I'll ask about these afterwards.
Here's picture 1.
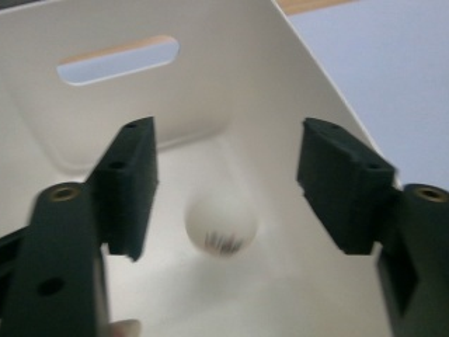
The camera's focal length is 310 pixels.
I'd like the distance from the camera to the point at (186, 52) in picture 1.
21.6 cm

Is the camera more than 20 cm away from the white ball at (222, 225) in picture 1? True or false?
true

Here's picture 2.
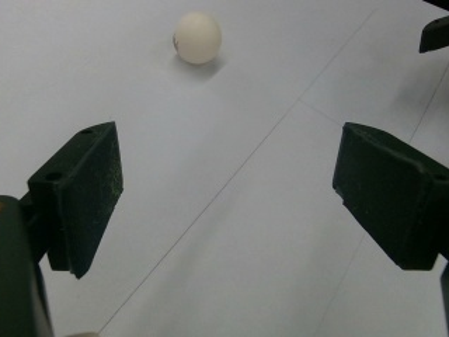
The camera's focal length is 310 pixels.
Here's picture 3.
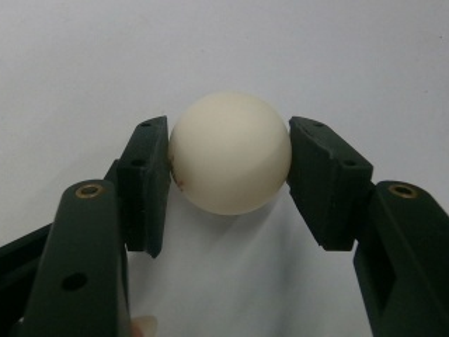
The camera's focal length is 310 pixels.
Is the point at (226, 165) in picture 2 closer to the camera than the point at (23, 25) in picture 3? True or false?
false

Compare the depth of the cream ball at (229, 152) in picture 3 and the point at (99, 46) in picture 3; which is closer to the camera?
the cream ball at (229, 152) in picture 3

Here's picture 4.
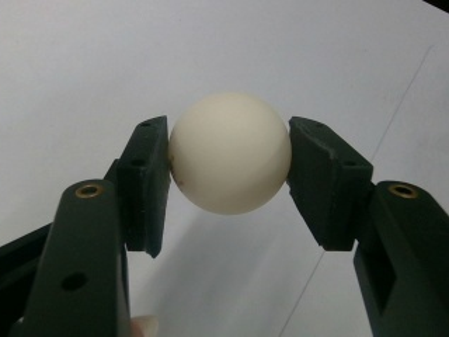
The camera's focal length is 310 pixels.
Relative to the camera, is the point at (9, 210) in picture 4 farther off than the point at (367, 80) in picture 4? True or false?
false

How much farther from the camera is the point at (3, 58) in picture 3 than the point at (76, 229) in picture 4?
5.9 cm

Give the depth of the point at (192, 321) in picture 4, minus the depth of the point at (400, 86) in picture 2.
-14.9 cm

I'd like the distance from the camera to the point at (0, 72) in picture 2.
22.8 cm

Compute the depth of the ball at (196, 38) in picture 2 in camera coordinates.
23.3 cm

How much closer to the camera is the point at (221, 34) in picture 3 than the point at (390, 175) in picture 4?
5.4 cm

